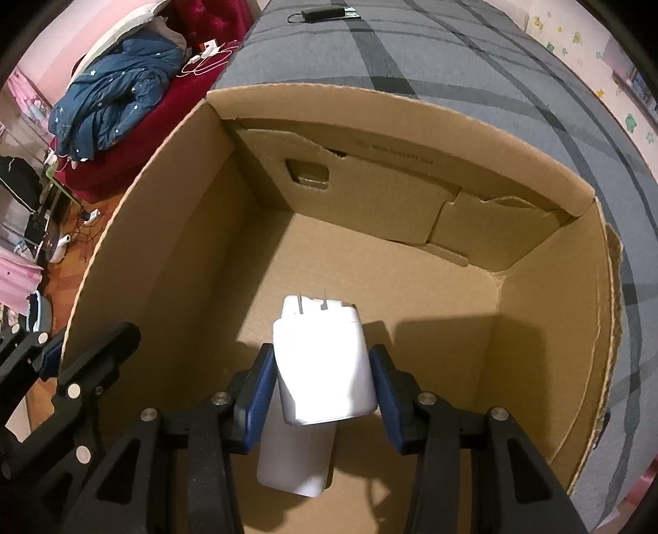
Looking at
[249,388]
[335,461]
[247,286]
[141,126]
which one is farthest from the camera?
[141,126]

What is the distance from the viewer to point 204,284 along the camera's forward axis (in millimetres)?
165

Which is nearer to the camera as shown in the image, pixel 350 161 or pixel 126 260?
pixel 126 260

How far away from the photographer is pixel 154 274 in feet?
0.367

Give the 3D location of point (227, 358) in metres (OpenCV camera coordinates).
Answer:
(-0.071, 0.054, 0.168)

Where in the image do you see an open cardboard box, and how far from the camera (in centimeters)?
[173,213], 11.3 centimeters

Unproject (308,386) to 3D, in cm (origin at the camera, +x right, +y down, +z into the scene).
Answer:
(-0.7, 4.4, 10.3)

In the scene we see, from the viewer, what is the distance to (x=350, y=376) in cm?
10.2

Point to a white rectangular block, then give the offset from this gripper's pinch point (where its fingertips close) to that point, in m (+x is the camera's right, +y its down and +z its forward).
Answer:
[294, 464], offset (-0.020, 0.073, -0.003)

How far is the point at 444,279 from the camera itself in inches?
6.75

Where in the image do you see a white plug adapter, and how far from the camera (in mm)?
(325,361), 106 mm

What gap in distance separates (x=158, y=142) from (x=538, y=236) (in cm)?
121.1

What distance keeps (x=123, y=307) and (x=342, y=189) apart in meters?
0.144

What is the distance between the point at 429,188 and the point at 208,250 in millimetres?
143

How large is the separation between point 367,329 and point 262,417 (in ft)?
0.331

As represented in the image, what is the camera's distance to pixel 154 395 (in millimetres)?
134

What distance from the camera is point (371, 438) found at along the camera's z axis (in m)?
0.144

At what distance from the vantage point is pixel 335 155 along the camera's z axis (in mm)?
126

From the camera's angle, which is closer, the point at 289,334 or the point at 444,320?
the point at 289,334

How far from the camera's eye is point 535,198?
0.087 metres
